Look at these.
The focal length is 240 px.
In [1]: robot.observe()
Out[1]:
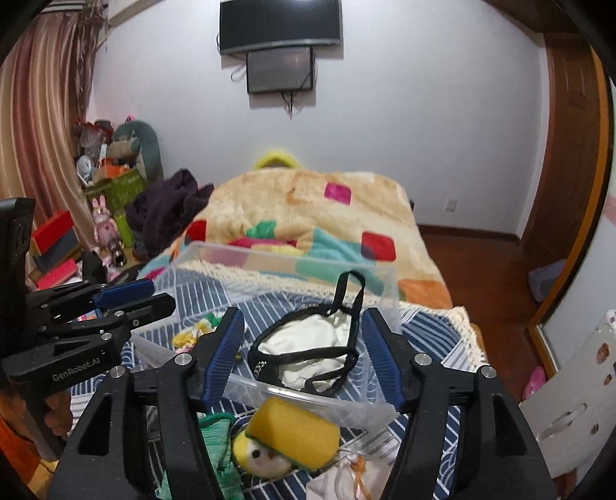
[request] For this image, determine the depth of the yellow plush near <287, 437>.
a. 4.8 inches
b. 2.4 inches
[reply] a
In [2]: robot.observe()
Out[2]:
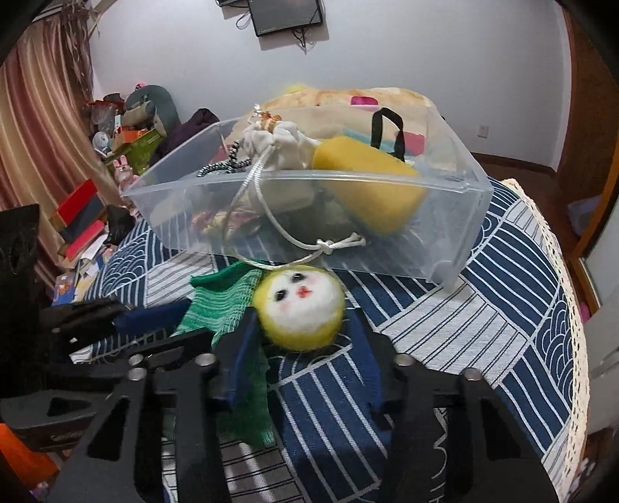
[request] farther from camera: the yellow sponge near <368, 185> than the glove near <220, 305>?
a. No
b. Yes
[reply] a
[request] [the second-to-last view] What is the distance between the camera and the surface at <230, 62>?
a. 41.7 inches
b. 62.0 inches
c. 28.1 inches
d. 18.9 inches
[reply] a
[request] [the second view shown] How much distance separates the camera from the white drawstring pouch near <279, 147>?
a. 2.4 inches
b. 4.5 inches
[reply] b
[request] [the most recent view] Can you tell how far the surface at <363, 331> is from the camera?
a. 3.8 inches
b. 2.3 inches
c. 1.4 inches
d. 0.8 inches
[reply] a
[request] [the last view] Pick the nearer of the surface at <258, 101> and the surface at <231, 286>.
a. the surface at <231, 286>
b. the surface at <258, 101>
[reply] a
